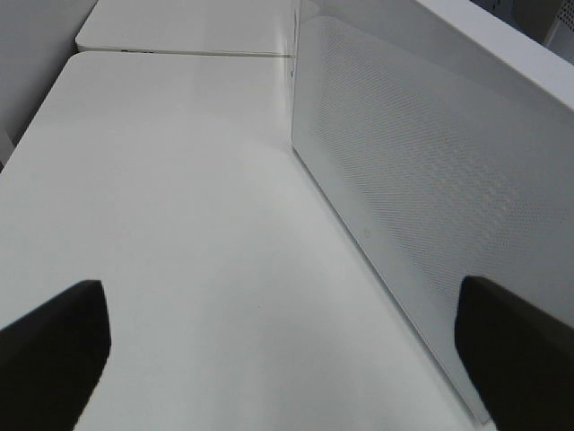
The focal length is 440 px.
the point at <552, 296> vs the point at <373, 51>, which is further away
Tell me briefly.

The point at <373, 51> is farther.

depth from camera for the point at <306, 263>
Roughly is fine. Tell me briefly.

Roughly 41 cm from the viewpoint.

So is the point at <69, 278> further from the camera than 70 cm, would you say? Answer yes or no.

No

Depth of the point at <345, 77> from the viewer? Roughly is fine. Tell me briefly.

Approximately 36 cm.

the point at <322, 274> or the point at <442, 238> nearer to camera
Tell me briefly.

The point at <442, 238> is nearer the lens.

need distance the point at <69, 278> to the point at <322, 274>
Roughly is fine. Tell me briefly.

Best guess: 23 cm.

